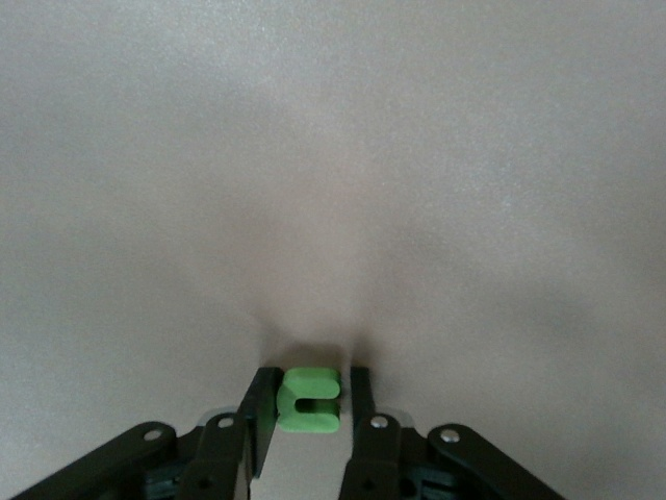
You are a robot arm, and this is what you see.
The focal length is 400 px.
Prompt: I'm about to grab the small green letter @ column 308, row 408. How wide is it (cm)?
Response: 2.2 centimeters.

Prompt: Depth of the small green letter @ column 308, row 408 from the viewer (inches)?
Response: 5.9 inches.

